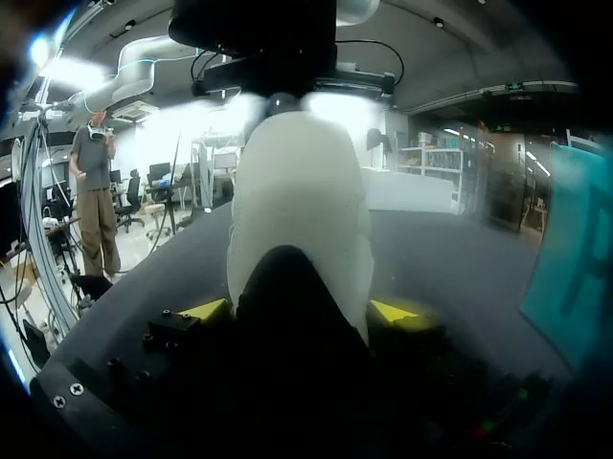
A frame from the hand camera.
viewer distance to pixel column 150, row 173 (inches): 145
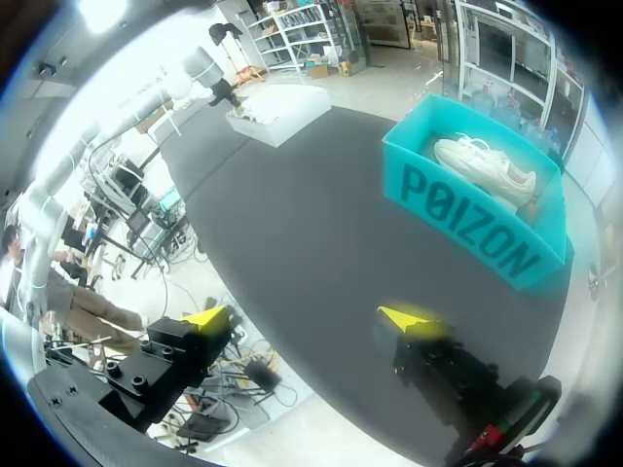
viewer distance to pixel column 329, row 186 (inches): 20
